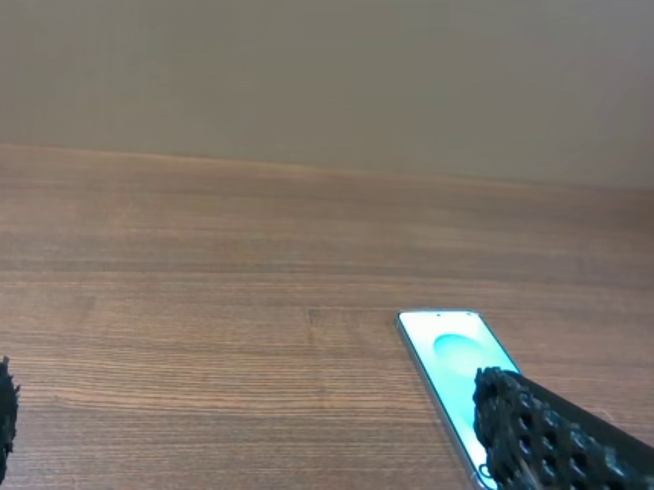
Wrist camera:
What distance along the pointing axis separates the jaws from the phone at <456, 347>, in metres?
0.208 m.

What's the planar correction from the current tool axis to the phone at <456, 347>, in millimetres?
146 mm to the right; 169 mm down.

